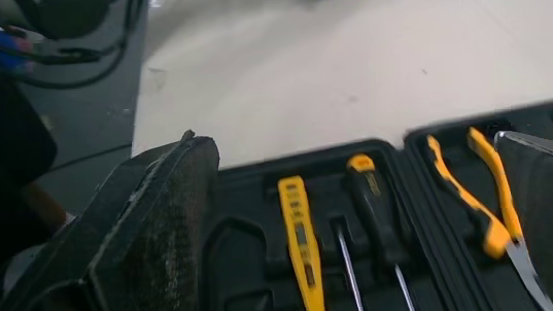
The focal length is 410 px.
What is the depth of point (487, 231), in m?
0.246
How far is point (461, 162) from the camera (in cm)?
29.6
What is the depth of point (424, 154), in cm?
29.4
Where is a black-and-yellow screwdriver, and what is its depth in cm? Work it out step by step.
Location: (303, 245)
Opposite edges: (293, 269), (320, 264)
Apparent size = sqrt((320 - 293)^2 + (269 - 264)^2) = 27 px
Physical size ≈ 1.7 cm
Depth = focal length * physical size / apparent size = 410 * 1.7 / 27 = 25.8 cm
